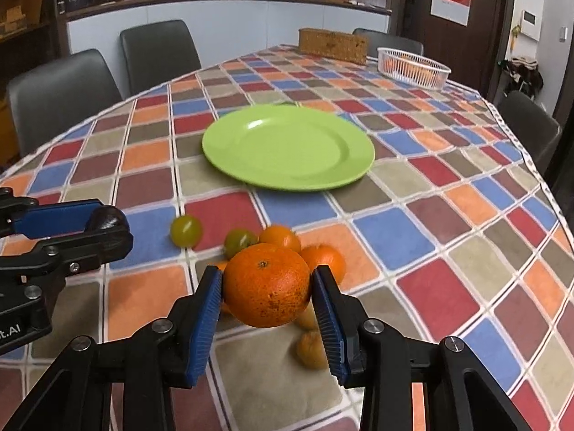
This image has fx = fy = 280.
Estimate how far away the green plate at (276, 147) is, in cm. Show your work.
Physical size ~ 21.5 cm
Edges: (202, 140), (374, 155)
Size in pixels = sqrt((374 - 202)**2 + (155 - 140)**2) = 173 px
Depth = focal length * physical size / size in pixels = 280 * 21.5 / 173 = 34.8 cm
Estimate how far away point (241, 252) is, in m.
0.12
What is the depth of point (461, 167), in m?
0.36
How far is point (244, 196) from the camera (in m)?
0.29
